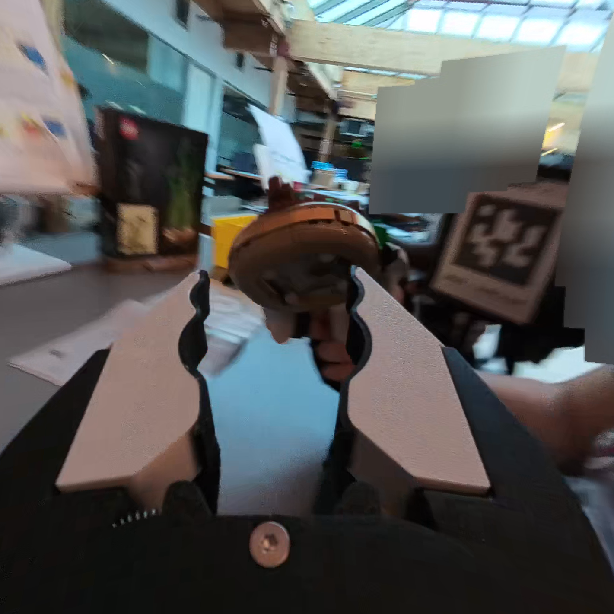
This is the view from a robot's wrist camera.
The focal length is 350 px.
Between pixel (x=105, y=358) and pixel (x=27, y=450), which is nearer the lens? Pixel (x=27, y=450).
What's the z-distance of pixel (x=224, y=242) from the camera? 29.0 in.
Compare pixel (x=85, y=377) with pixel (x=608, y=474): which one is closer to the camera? Pixel (x=85, y=377).
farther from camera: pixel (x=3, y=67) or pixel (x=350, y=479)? Pixel (x=3, y=67).
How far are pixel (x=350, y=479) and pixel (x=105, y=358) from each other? 9.2 in.
